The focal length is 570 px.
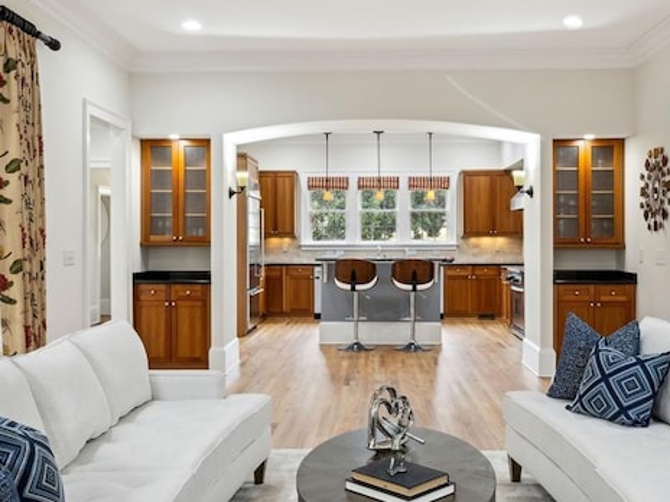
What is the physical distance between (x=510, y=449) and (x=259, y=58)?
13.4 feet

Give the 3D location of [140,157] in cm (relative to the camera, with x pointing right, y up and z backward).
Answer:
(-199, 95, -596)

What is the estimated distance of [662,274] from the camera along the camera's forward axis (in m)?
5.02

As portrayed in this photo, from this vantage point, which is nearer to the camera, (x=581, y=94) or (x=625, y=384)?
(x=625, y=384)

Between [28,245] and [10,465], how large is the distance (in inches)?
95.5

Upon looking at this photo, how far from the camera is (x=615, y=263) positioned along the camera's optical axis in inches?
238

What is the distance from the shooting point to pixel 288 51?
5.35 meters

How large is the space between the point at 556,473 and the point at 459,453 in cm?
56

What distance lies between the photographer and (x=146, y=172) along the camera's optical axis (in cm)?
598

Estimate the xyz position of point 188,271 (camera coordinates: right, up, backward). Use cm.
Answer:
(-154, -22, -605)

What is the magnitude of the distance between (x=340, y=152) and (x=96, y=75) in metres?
5.68

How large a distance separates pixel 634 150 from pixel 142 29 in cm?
463

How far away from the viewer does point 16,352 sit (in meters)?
3.49

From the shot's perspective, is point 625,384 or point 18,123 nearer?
point 625,384

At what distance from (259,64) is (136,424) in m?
3.82

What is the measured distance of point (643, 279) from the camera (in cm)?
541

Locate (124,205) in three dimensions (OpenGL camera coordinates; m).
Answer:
(-2.04, 0.44, -5.64)

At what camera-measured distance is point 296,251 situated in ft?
33.5

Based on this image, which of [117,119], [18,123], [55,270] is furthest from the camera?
[117,119]

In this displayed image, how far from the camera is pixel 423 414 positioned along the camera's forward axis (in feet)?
14.0

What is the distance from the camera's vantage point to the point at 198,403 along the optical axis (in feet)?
9.70

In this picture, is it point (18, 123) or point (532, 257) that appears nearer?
point (18, 123)

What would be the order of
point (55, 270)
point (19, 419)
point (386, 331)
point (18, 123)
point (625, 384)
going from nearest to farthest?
point (19, 419), point (625, 384), point (18, 123), point (55, 270), point (386, 331)
